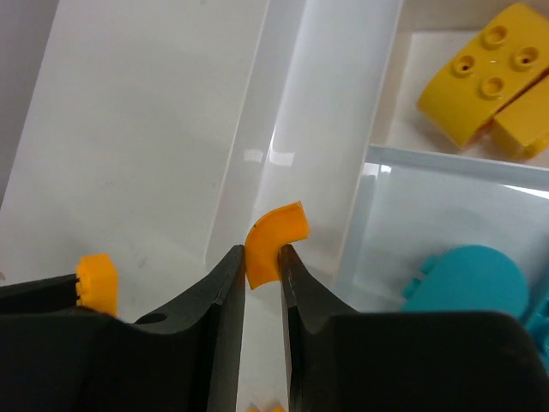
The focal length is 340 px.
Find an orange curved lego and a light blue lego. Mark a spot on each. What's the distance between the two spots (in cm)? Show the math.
Orange curved lego: pixel (285, 225), depth ≈ 14.3 cm
Light blue lego: pixel (473, 278), depth ≈ 15.2 cm
Offset in the image plane ≈ 8.9 cm
Depth offset = 15.2 − 14.3 = 0.9 cm
Distance = √(offset in the image plane² + depth offset²) = √(8.9² + 0.9²) = 8.9 cm
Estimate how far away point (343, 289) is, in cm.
19.9
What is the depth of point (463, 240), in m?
0.183
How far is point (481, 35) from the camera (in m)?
0.150
